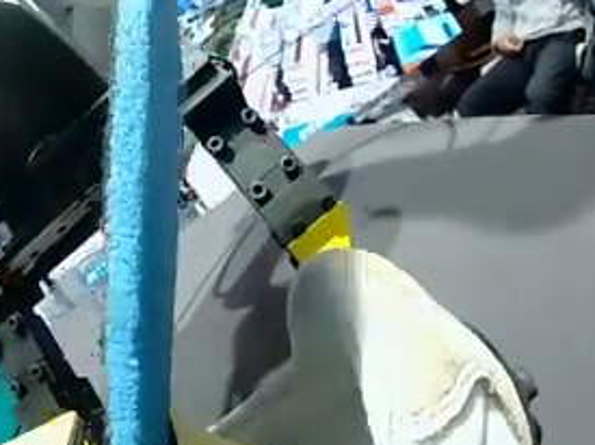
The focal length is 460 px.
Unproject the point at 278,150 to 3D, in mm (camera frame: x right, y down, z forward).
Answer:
(-5, -22, 141)

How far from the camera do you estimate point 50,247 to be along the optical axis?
0.148m

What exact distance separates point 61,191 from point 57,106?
0.033 metres

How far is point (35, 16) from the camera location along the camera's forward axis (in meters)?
0.104

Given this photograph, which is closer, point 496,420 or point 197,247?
point 496,420

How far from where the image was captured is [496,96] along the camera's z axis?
1.538m

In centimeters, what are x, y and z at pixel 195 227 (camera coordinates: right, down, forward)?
(-18.4, 1.0, 81.7)

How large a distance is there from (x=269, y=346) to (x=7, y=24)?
27.0 centimetres

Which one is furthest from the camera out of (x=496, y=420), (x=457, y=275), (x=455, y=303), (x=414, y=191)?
(x=414, y=191)

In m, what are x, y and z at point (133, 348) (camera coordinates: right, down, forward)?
(-0.024, 0.019, 0.063)

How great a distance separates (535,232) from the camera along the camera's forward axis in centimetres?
24.9

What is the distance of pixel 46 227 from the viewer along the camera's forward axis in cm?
14.6

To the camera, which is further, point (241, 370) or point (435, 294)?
point (241, 370)

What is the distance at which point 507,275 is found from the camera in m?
0.235

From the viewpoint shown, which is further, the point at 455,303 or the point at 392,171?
the point at 392,171

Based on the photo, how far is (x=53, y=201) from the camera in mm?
148

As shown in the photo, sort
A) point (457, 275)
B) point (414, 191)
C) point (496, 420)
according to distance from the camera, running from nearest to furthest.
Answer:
point (496, 420) → point (457, 275) → point (414, 191)

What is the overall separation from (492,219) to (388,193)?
155mm

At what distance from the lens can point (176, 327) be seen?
1.469 feet

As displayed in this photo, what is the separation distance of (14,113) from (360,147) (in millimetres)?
537

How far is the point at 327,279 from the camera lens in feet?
0.295

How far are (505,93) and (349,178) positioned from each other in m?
1.285

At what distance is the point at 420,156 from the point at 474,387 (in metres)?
0.408
